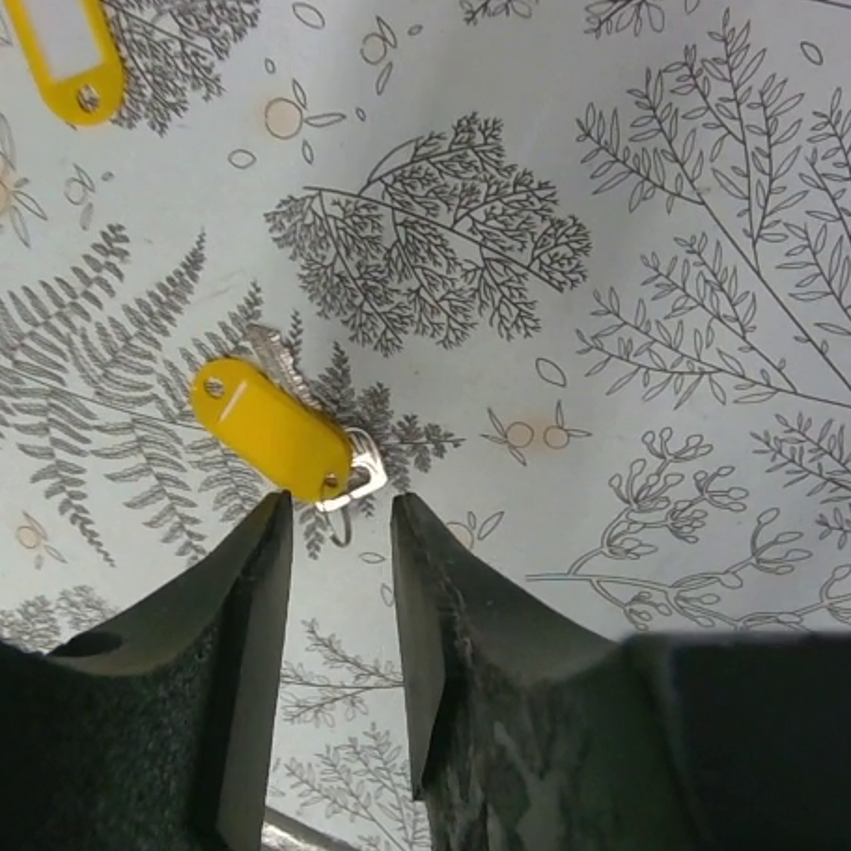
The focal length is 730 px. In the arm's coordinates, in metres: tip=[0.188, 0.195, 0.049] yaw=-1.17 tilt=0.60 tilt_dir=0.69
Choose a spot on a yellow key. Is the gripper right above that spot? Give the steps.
Yellow key: pixel (288, 443)
Going straight down, the gripper lands at: (376, 436)
Gap right in the picture ≈ -0.022 m
Gap up in the picture ≈ -0.001 m
Picture right, in the arm's axes = (cos(yaw), sin(yaw)) = (cos(-1.17), sin(-1.17)) = (0.390, -0.921)
Picture up, in the arm's axes = (-sin(yaw), cos(yaw)) = (0.921, 0.390)
Move = gap right × picture right + gap up × picture up = -0.022 × (0.390, -0.921) + (-0.001) × (0.921, 0.390) = (-0.010, 0.020) m
Goal = tip + move = (0.188, 0.195) + (-0.010, 0.020) = (0.178, 0.215) m
Length of the move = √((-0.010)² + 0.020²) = 0.022 m
Lined up (within 0.02 m)? 0.022 ≥ 0.02, so no
